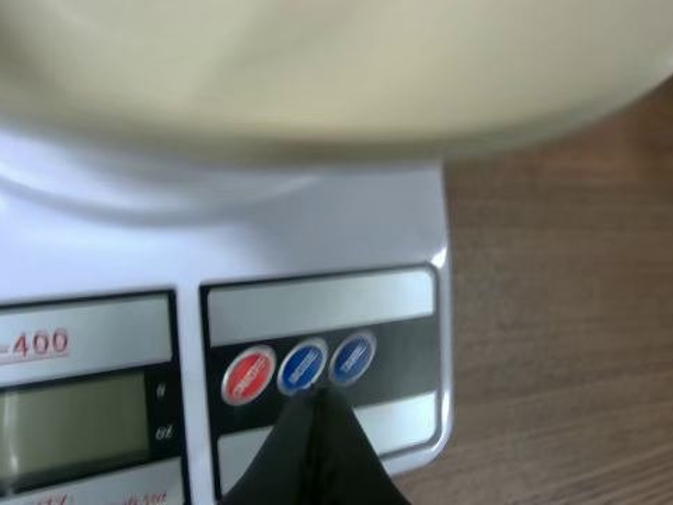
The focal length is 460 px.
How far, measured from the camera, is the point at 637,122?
20.9 centimetres

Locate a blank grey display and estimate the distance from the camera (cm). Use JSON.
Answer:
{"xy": [17, 420], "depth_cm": 9.4}

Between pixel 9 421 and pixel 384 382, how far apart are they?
0.295ft

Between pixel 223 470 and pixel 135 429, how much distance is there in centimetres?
2.5

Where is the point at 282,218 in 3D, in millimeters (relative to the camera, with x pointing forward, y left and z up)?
(115, 14, 9)

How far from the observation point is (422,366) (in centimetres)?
13.4

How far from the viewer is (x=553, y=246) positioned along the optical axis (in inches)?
7.26

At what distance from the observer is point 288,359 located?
0.385ft

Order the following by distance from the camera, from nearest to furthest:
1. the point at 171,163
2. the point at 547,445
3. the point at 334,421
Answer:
the point at 334,421
the point at 171,163
the point at 547,445

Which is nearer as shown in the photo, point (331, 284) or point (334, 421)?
point (334, 421)

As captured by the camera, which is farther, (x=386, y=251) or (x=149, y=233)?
(x=386, y=251)

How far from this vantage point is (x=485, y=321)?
0.169m

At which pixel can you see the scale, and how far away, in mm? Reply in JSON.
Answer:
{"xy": [338, 211], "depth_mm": 122}

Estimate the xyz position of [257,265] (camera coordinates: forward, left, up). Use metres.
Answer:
(0.113, 0.020, -0.003)

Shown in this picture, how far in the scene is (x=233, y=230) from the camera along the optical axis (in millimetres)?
110

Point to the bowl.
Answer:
(296,63)

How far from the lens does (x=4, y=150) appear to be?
0.084 m

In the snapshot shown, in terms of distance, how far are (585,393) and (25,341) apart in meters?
0.195

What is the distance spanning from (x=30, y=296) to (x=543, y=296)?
0.170 m

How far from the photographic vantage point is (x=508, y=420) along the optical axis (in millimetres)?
170
